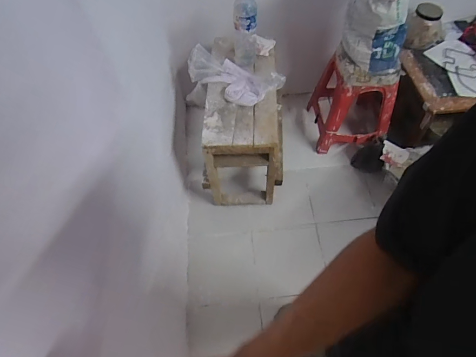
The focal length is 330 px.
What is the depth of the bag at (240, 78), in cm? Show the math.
Endpoints: (190, 53), (282, 87)
Actual size ≈ 36.0 cm
Size in pixels = √((282 − 190)² + (87 − 53)²) = 98 px
Depth = focal length × actual size / size in pixels = 330 × 36.0 / 98 = 121.2 cm
